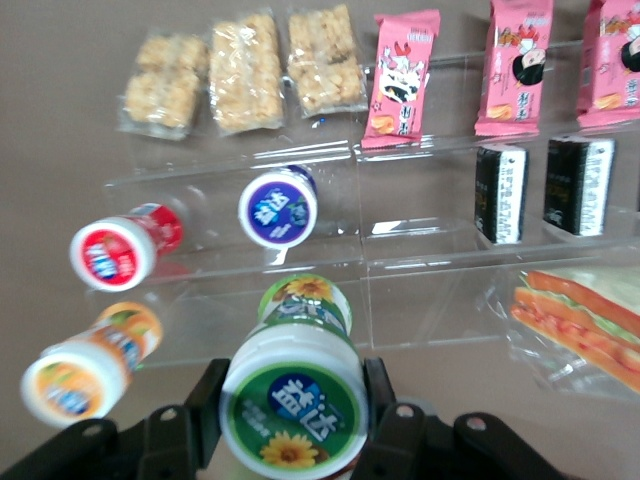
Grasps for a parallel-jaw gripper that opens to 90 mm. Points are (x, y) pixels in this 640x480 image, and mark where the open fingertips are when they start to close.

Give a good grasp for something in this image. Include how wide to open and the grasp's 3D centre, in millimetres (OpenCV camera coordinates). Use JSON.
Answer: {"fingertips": [[242, 173], [323, 230]], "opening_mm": 77, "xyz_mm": [-32, -30, 302]}

